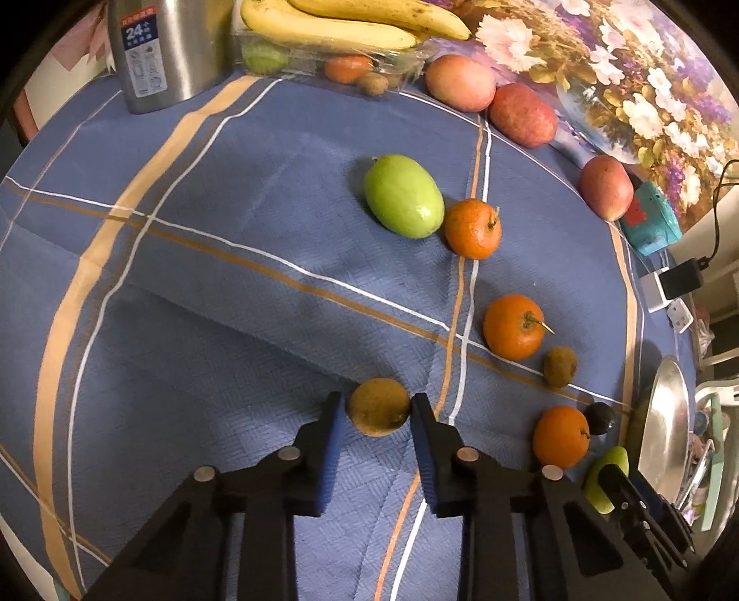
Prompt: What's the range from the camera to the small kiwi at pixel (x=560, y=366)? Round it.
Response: 15 cm

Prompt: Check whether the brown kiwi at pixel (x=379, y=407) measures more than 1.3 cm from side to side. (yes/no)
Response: yes

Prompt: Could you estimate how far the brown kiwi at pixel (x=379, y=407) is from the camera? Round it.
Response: 11 cm

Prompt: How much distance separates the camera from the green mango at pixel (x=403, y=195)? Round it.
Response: 13 cm

